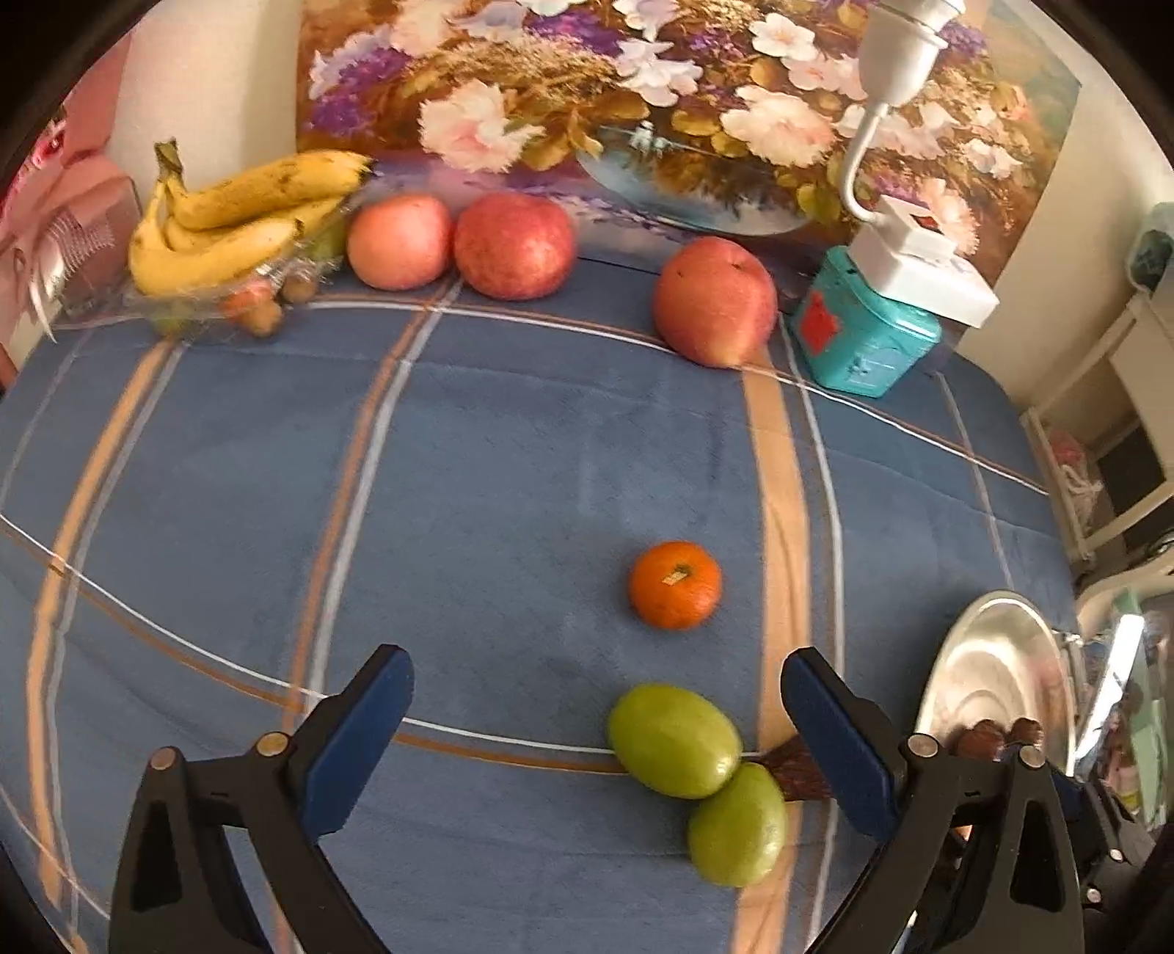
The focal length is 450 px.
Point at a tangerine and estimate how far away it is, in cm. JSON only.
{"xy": [676, 585], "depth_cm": 17.3}
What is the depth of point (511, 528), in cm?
19.9
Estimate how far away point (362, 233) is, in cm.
21.6
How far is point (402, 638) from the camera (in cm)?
17.0
